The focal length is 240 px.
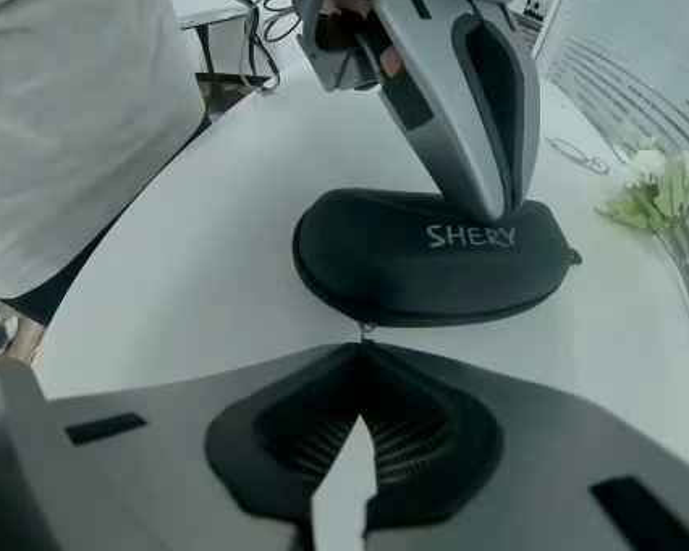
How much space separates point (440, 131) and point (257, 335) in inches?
5.22

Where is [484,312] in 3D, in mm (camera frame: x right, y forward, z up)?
(63, 104, -19)

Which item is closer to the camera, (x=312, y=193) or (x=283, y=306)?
(x=283, y=306)

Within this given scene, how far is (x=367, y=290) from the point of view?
3.92 inches

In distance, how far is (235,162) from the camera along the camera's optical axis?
191 millimetres

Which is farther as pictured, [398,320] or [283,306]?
[283,306]

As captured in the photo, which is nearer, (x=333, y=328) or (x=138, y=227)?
(x=333, y=328)

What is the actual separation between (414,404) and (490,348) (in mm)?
87

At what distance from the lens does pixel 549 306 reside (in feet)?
0.473

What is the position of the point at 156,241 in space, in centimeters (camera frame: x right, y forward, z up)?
(-13.7, 15.4, 1.9)

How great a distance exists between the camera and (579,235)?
173 millimetres

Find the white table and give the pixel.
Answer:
[209,251]

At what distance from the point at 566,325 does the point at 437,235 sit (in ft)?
0.445

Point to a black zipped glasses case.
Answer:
(427, 259)

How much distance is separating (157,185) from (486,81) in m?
0.254

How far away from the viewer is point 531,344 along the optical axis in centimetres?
13.3

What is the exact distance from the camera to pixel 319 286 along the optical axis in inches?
4.27

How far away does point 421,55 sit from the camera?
2.31 inches

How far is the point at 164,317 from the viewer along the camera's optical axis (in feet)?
0.437
